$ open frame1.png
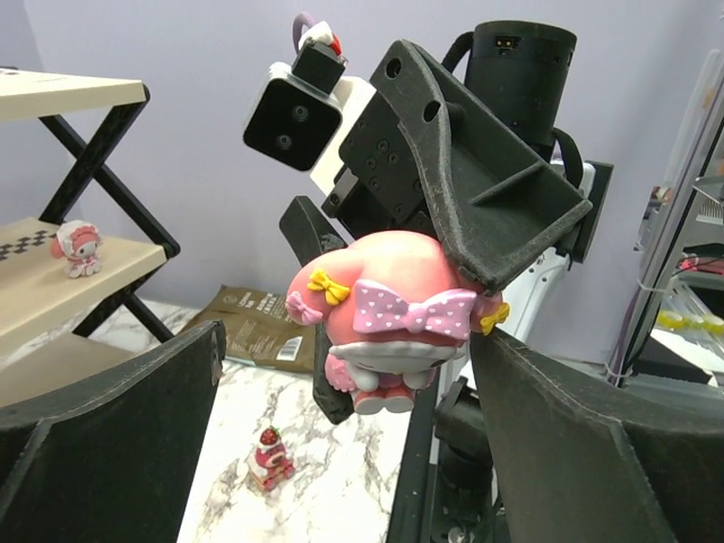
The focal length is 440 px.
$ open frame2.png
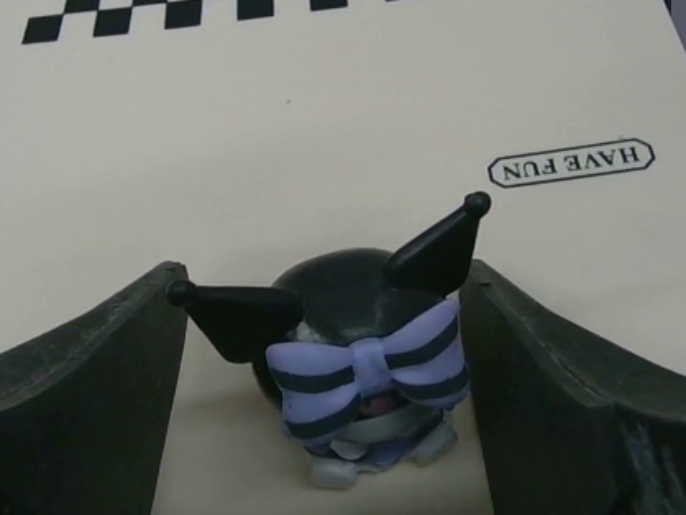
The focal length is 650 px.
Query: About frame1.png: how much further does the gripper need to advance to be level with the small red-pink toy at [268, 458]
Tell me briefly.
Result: Roughly 90 mm ahead of the tips.
